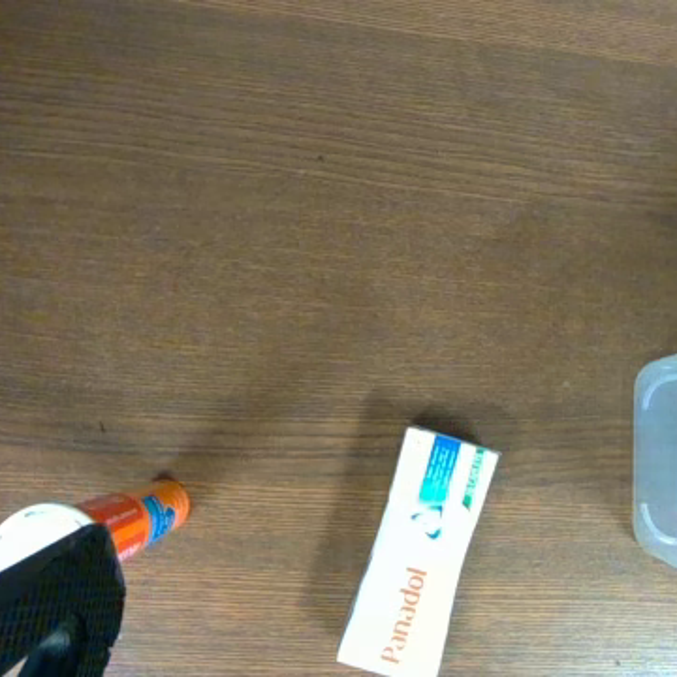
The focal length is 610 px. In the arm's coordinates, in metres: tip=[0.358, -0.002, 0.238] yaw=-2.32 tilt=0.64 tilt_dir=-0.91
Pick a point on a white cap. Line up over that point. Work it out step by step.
White cap: at (40, 523)
Where the gripper would land: (367, 475)
Offset right in the image ≈ -0.106 m
Offset up in the image ≈ -0.009 m
Image right, in the arm's axes = (cos(yaw), sin(yaw)) = (cos(-2.32), sin(-2.32)) = (-0.681, -0.732)
Image up, in the arm's axes = (-sin(yaw), cos(yaw)) = (0.732, -0.681)
Move = offset right * image right + offset up * image up = -0.106 * (-0.681, -0.732) + (-0.009) * (0.732, -0.681) = (0.066, 0.084) m
New position = tip + move = (0.358, -0.002) + (0.066, 0.084) = (0.424, 0.082) m
Distance to move = sqrt(0.066^2 + 0.084^2) = 0.107 m
Lined up before moving (within 0.02 m)? 0.107 >= 0.02, so no
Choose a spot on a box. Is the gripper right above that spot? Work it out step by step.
Box: at (392, 645)
Where the gripper would land: (367, 475)
Offset right in the image ≈ 0.013 m
Offset up in the image ≈ -0.080 m
Image right, in the arm's axes = (cos(yaw), sin(yaw)) = (cos(-2.32), sin(-2.32)) = (-0.681, -0.732)
Image up, in the arm's axes = (-sin(yaw), cos(yaw)) = (0.732, -0.681)
Move = offset right * image right + offset up * image up = 0.013 * (-0.681, -0.732) + (-0.080) * (0.732, -0.681) = (-0.067, 0.045) m
New position = tip + move = (0.358, -0.002) + (-0.067, 0.045) = (0.291, 0.043) m
Distance to move = sqrt((-0.067)^2 + 0.045^2) = 0.081 m
Lined up (within 0.02 m)? 0.081 >= 0.02, so no
